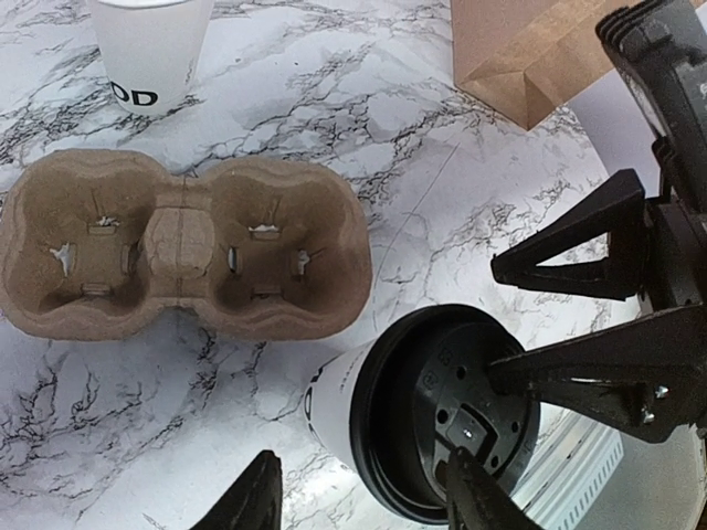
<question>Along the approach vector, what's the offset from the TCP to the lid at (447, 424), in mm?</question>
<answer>23 mm</answer>
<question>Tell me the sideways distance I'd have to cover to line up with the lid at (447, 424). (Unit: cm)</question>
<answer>Right: 3 cm</answer>
